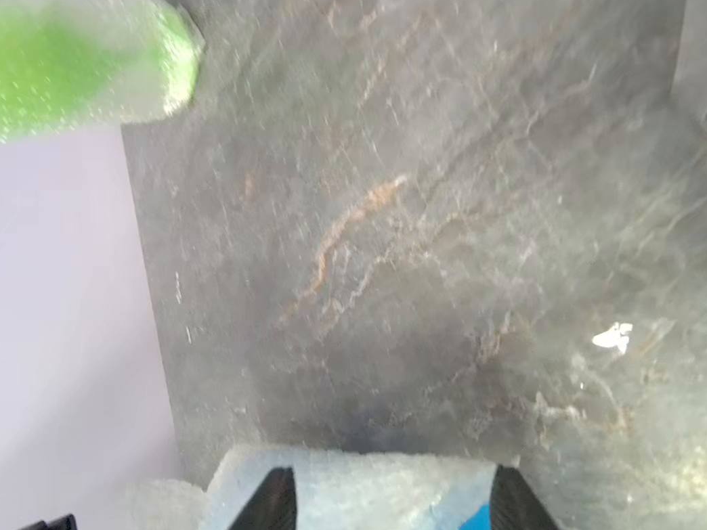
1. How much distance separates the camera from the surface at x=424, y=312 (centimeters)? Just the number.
22.8
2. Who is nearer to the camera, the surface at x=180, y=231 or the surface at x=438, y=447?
surface at x=438, y=447
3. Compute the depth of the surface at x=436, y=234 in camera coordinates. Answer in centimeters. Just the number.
21.4
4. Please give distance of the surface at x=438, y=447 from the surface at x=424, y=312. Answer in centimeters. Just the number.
6.6
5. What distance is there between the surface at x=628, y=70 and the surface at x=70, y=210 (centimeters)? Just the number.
75.8
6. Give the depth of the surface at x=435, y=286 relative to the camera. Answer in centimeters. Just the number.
21.9
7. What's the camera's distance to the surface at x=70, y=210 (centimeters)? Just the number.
70.4
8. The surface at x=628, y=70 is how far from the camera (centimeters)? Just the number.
13.6
